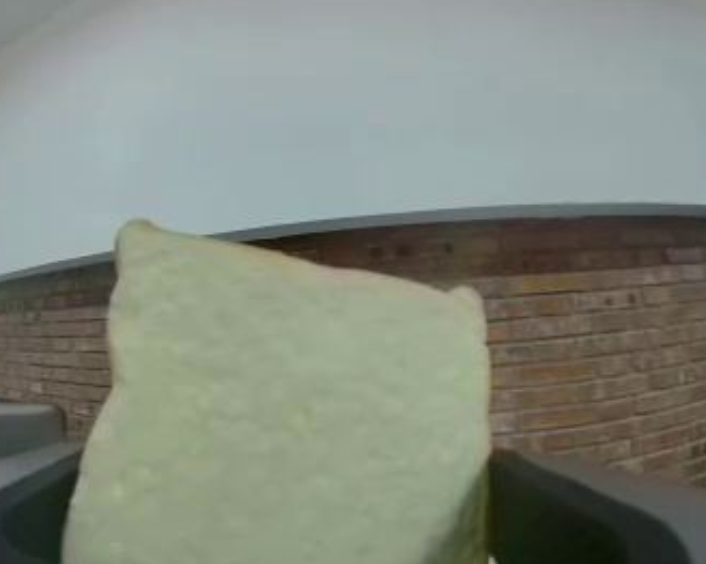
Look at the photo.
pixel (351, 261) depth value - 88 centimetres.
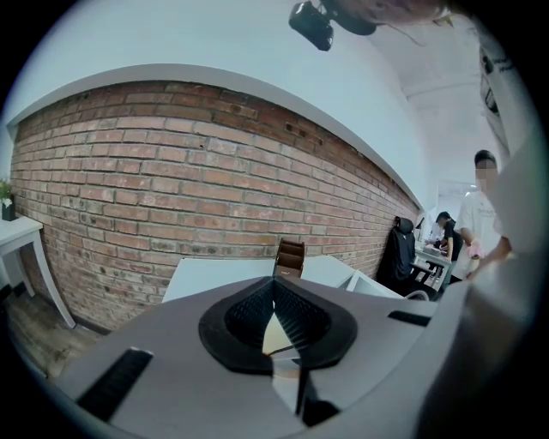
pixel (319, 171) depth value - 63 centimetres.
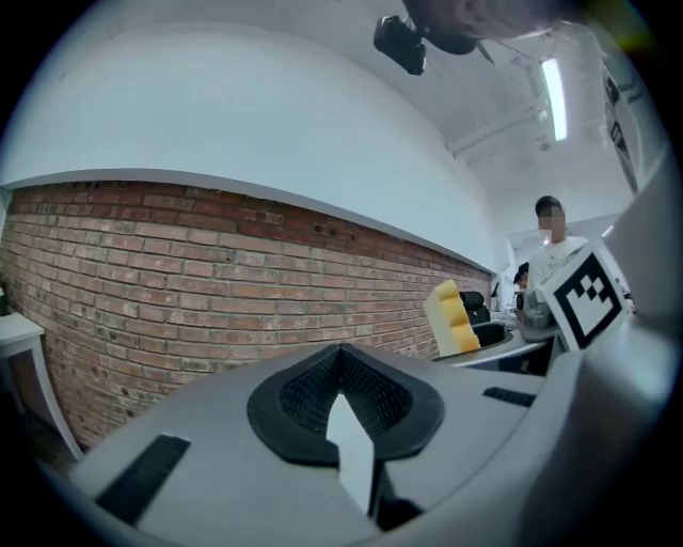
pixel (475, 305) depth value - 132 centimetres.
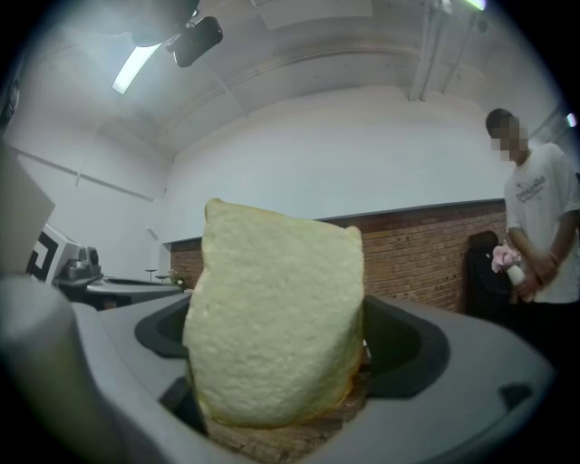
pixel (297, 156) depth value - 120 centimetres.
